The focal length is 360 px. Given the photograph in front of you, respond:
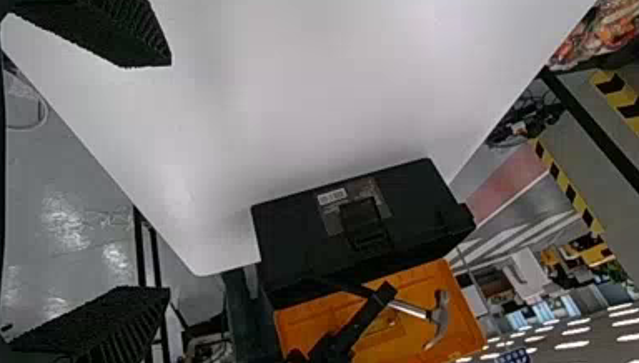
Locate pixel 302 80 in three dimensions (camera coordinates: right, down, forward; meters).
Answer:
(-0.019, -0.109, 0.387)

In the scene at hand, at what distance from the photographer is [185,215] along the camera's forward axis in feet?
1.825

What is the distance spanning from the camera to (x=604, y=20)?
5.401 ft

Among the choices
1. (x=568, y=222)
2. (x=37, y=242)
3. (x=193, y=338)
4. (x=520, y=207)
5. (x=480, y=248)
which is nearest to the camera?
(x=37, y=242)

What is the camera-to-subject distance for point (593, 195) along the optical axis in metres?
2.344

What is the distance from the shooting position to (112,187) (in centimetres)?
179.1

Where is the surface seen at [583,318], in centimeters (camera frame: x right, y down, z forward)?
(484.7, 253.0, 678.1)

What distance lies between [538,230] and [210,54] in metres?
7.039

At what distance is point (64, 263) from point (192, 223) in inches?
89.76

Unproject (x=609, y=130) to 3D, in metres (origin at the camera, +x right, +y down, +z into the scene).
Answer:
(1.750, -0.308, 2.212)

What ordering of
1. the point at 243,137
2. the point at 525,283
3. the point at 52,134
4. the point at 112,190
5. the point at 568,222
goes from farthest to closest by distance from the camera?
the point at 525,283, the point at 568,222, the point at 112,190, the point at 52,134, the point at 243,137

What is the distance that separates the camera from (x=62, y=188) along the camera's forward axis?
1677mm

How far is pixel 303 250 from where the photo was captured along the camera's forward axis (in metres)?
0.553

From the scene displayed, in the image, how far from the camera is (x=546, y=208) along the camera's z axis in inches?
194.92

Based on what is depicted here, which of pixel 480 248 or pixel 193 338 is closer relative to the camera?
pixel 193 338

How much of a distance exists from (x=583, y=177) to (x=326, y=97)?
2601 mm

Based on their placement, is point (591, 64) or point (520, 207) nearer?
point (591, 64)

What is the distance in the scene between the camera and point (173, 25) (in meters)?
0.285

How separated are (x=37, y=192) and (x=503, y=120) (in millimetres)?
2614

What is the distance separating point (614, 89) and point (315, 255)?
2436 mm

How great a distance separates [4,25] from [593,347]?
7.849 meters

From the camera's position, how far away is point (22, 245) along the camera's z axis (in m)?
1.962
